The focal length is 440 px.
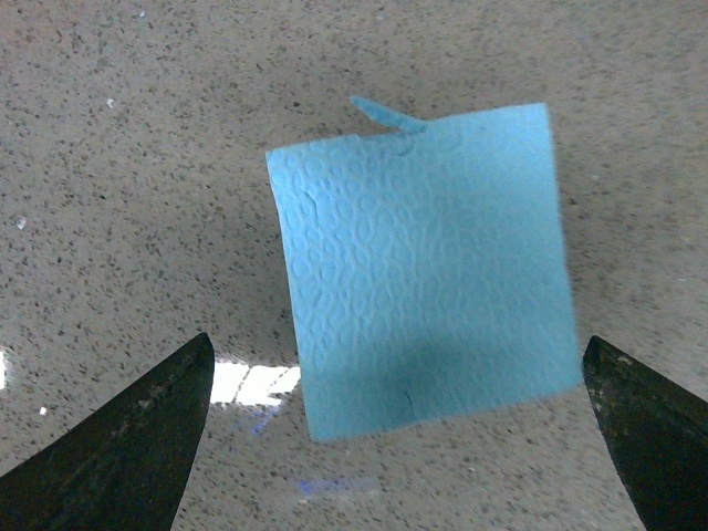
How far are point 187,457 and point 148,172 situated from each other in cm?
15.5

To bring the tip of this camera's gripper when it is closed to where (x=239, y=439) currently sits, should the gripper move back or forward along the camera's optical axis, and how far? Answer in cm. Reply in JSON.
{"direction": "forward", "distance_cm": 10.2}

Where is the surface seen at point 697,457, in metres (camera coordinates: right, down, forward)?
(0.055, 0.030, 0.070)

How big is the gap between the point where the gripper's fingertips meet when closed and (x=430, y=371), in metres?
0.012

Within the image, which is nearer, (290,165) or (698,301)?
(290,165)

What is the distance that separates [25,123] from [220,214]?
98 millimetres

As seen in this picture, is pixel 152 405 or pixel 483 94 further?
pixel 483 94

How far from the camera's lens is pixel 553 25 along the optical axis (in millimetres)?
216

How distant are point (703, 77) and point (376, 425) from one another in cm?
24.9

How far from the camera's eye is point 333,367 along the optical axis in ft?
0.300

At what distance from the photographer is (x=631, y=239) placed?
0.216 m

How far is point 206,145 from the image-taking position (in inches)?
8.09

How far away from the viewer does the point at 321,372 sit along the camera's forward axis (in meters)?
0.091

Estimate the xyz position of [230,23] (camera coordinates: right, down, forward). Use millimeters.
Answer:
(-58, -117, 207)

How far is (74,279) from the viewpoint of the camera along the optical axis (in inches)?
7.90

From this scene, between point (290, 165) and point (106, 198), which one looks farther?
point (106, 198)

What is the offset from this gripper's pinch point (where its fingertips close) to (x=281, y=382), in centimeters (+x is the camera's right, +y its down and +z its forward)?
(-4.4, 3.3, 10.4)

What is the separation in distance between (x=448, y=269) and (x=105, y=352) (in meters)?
0.176

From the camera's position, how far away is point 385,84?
0.211 m

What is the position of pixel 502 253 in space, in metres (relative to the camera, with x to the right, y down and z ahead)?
(0.031, -0.004, 0.092)

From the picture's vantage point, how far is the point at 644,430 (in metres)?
0.081

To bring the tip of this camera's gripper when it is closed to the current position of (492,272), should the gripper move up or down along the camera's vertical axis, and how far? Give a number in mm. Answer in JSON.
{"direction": "up", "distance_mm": 18}

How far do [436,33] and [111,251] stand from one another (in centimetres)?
18.5

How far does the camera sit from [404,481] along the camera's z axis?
0.682 feet
